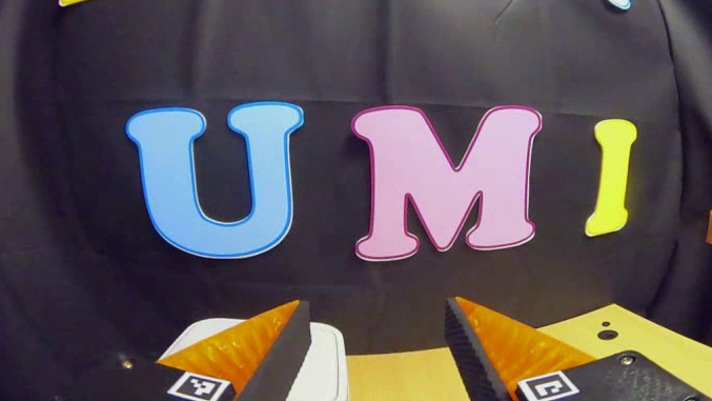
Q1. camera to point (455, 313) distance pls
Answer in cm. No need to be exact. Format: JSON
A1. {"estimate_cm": 14}

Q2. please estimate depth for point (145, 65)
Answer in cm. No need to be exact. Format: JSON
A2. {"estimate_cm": 50}

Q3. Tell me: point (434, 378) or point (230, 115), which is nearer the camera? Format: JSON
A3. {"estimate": "point (230, 115)"}

